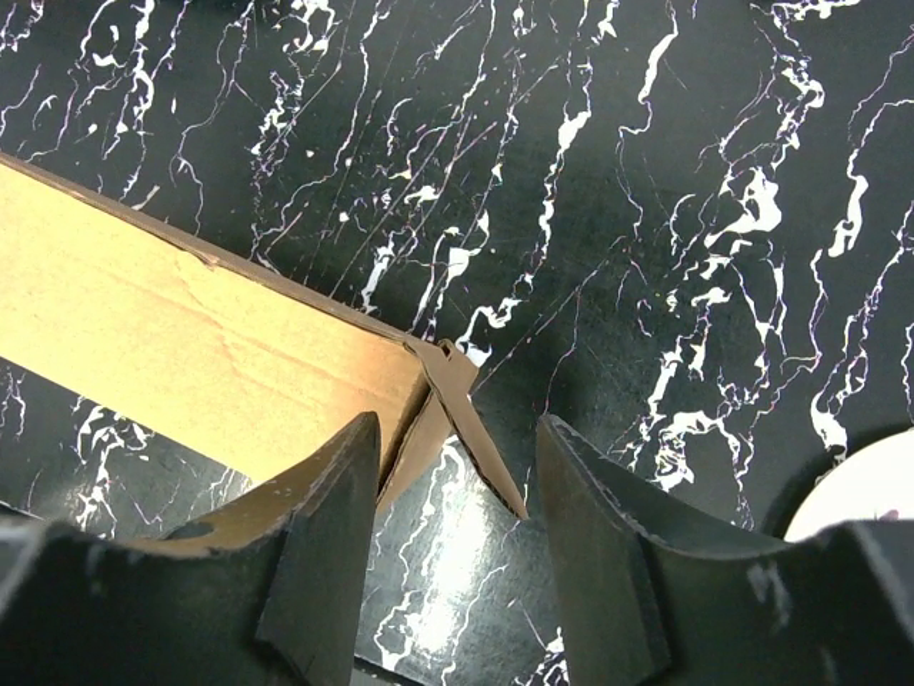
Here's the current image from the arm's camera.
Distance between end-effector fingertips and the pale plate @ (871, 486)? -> 0.292 m
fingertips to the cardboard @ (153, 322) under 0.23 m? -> Yes
